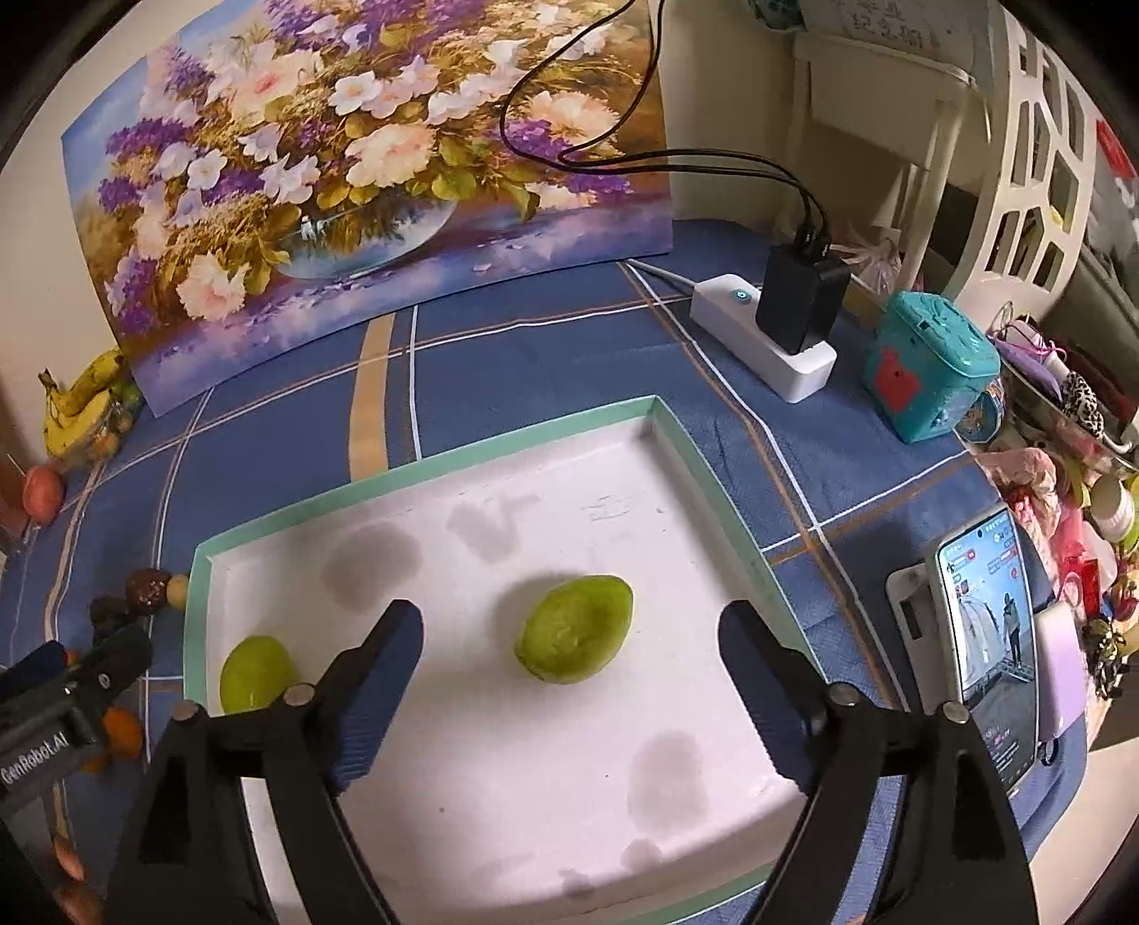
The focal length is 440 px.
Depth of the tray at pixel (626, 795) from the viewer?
14.6 cm

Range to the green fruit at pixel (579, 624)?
16.0 cm

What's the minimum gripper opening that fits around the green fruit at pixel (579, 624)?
3.6 cm

